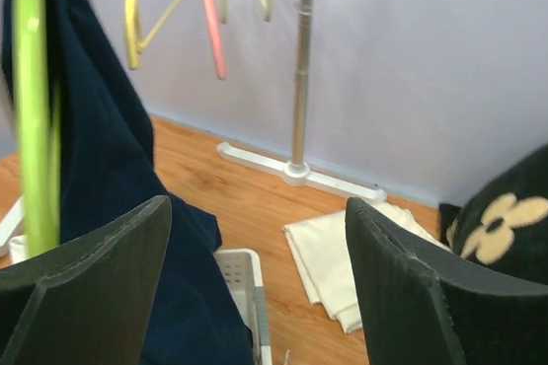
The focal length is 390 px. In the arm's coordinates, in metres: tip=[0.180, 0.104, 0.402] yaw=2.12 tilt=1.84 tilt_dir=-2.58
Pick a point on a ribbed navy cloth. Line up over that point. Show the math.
Ribbed navy cloth: at (195, 350)
Where the gripper would land: below the picture
Error right in the picture ~ -0.045 m
Error up in the picture ~ 0.056 m
Picture right, in the arm's axes = (cos(yaw), sin(yaw)) = (cos(2.12), sin(2.12)) = (-0.522, 0.853)
Picture up, in the arm's axes = (-sin(yaw), cos(yaw)) = (-0.853, -0.522)
Move = error right * picture right + error up * picture up = -0.045 * (-0.522, 0.853) + 0.056 * (-0.853, -0.522) = (-0.024, -0.068) m
Target = tip + move = (0.180, 0.104) + (-0.024, -0.068) = (0.156, 0.036) m
Distance to move = sqrt((-0.024)**2 + (-0.068)**2) = 0.072 m
Already lined up (within 0.02 m)? 0.072 >= 0.02, so no
